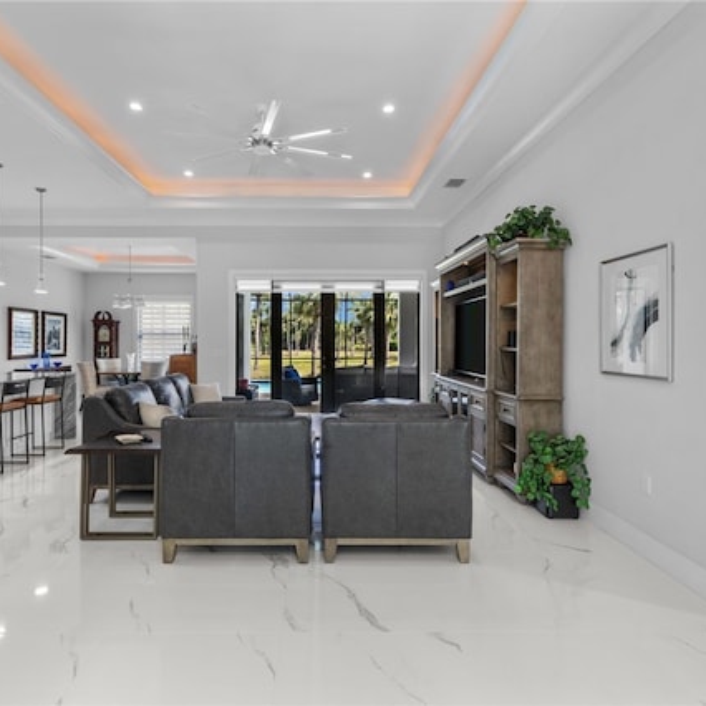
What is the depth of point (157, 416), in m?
4.562
